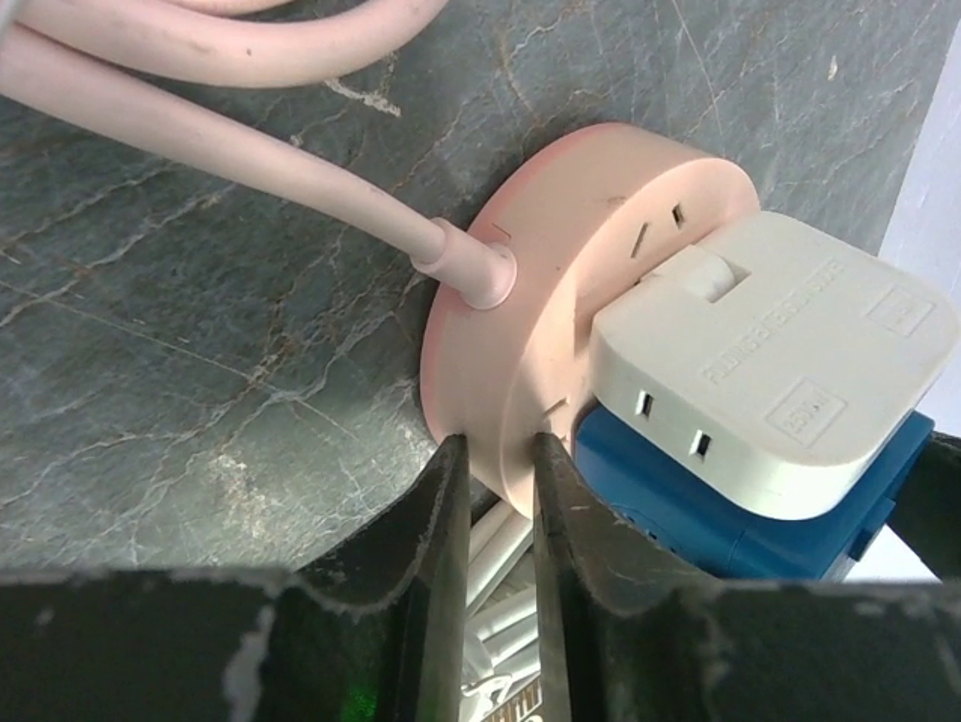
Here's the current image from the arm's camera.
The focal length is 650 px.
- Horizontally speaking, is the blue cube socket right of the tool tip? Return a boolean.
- True
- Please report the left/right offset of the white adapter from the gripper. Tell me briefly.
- 5.2 centimeters right or so.
